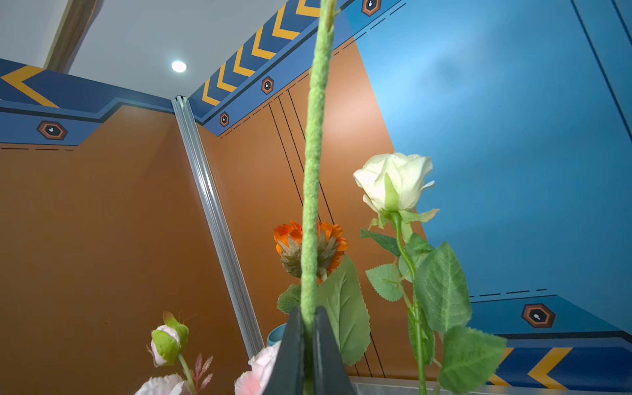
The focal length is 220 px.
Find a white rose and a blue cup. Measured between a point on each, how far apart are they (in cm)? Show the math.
White rose: at (409, 169), depth ≈ 21.4 cm
Blue cup: at (275, 332), depth ≈ 48.0 cm
Gap across the image ≈ 35.0 cm
Depth gap = 48.0 - 21.4 = 26.6 cm
Distance = √(gap across the image² + depth gap²) = √(35.0² + 26.6²) = 44.0 cm
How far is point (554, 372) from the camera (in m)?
0.413
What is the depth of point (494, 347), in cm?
12.2
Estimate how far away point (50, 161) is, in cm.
49.4
